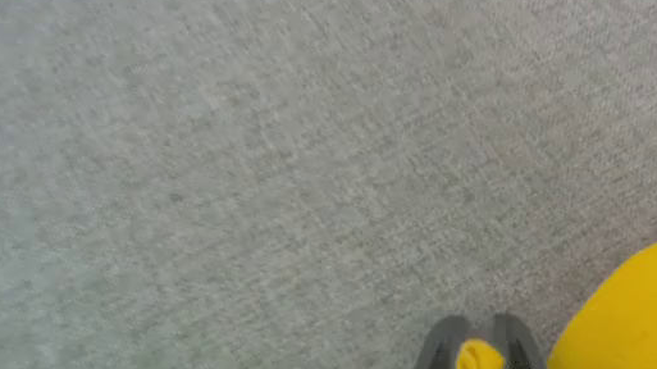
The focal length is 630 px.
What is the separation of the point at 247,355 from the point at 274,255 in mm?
18

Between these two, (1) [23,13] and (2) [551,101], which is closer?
(2) [551,101]

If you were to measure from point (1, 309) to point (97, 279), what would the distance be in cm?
1.6

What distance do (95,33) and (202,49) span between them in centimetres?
2.2

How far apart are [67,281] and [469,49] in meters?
0.087

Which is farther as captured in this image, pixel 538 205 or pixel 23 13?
pixel 23 13

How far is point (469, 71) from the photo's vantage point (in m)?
0.132

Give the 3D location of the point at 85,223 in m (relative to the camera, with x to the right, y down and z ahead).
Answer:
(-0.041, 0.007, 0.126)

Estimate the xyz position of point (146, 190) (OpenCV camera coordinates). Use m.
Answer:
(-0.032, 0.001, 0.128)

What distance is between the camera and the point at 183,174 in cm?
12.9

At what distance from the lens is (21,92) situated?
0.463 ft

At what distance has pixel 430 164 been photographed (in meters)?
0.123

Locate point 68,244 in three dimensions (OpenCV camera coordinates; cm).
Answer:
(-4.4, 1.1, 12.5)

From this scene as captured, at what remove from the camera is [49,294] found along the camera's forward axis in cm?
12.1

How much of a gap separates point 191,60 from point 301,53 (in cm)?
2.1

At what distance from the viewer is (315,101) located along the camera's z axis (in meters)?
0.133

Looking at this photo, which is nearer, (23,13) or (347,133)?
(347,133)

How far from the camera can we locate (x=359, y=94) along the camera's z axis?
0.132 meters

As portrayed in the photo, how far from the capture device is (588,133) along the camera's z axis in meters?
0.122

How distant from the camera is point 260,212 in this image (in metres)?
0.123

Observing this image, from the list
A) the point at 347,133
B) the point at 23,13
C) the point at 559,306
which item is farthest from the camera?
the point at 23,13

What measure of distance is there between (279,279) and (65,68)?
2.45 inches

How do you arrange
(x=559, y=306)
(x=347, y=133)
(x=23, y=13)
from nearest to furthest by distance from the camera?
1. (x=559, y=306)
2. (x=347, y=133)
3. (x=23, y=13)
